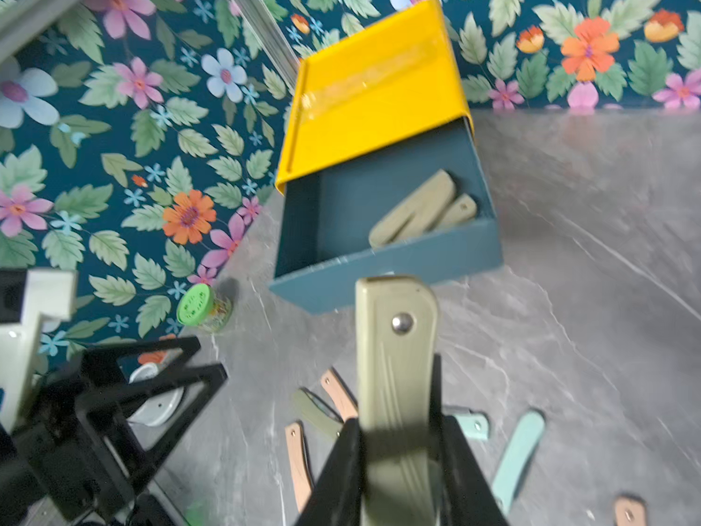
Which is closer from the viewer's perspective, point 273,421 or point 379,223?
point 379,223

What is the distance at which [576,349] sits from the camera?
0.315m

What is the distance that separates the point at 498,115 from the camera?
0.517 metres

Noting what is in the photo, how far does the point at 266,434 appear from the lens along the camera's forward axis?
454mm

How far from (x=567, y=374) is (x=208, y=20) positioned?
2.603ft

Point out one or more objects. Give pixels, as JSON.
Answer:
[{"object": "olive-green folded knife", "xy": [394, 331]}, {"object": "open teal drawer", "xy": [390, 270]}]

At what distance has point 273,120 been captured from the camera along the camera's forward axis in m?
0.755

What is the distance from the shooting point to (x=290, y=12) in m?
0.617

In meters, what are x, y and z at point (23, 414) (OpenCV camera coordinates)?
(-0.195, 0.085, 0.222)

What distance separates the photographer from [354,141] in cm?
28.1

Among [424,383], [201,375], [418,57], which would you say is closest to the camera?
[424,383]

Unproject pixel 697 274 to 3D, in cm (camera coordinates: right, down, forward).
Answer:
(36.9, 1.2, 28.9)

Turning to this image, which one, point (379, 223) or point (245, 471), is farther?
point (245, 471)

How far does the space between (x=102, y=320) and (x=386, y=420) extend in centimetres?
70.0

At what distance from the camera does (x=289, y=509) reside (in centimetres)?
39.3

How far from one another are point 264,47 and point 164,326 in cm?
58.1

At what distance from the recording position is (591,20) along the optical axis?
1.186 ft

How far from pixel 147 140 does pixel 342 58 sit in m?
0.423
